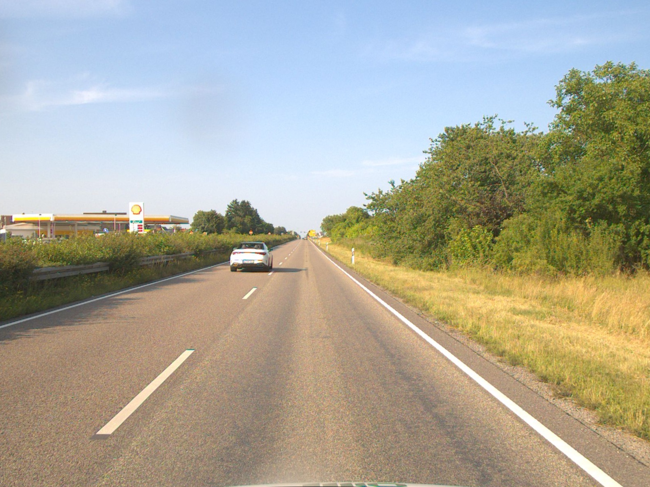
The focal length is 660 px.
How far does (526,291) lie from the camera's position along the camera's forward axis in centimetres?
2104

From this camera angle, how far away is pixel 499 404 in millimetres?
6216

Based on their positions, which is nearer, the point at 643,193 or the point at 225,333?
the point at 225,333

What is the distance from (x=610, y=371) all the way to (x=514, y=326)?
12.3 ft

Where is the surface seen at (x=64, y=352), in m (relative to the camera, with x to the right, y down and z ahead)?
(-3.54, 1.42, 8.88)

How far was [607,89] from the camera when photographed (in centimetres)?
3333

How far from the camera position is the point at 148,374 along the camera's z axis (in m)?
7.41

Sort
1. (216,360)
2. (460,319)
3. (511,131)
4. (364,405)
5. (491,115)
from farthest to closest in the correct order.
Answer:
(491,115)
(511,131)
(460,319)
(216,360)
(364,405)

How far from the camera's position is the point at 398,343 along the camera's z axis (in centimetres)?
996

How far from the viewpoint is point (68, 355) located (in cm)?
856

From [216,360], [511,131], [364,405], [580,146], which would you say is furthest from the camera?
[511,131]

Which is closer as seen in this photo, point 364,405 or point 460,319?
point 364,405

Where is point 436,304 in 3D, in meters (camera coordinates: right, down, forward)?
(2.61, 1.37, 15.40)

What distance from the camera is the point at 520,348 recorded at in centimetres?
940

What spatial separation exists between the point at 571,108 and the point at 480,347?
2870cm

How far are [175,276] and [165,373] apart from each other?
19590 mm

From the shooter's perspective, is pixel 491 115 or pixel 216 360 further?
pixel 491 115

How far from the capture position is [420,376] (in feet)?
24.4

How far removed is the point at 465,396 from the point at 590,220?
26.0 meters

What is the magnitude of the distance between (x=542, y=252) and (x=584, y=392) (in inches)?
808

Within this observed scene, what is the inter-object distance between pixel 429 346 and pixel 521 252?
21173 mm

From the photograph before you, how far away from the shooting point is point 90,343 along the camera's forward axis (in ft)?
31.5

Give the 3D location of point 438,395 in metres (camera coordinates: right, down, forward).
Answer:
(1.13, 1.44, 6.50)
